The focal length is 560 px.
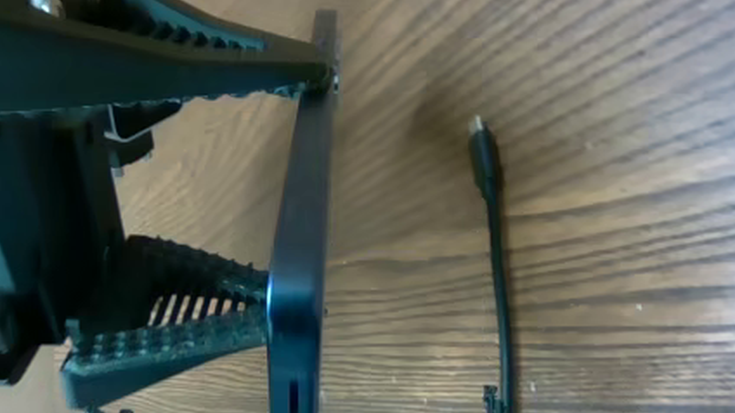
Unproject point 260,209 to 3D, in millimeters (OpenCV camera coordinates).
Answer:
(-69, 2, 360)

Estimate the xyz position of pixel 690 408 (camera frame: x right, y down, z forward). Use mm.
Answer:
(95, 60, 172)

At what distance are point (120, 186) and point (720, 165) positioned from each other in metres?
0.55

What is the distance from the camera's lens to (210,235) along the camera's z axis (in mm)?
411

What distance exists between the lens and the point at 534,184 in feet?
0.71

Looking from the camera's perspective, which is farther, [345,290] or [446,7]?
[345,290]

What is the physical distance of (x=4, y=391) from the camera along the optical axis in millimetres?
707

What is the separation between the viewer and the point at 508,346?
0.22 metres

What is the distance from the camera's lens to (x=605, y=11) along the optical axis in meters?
0.20

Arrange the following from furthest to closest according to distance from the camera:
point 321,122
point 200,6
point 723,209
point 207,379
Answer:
point 200,6 > point 207,379 > point 723,209 > point 321,122

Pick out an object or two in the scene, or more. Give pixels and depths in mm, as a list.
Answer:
- charger [498,281]: 220 mm

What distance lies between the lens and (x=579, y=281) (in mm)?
201

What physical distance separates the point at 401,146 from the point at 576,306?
0.359 ft

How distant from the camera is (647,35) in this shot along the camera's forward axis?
7.61 inches

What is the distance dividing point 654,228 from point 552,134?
50 millimetres

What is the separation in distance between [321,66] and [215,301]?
0.312 feet

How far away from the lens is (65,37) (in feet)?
0.35
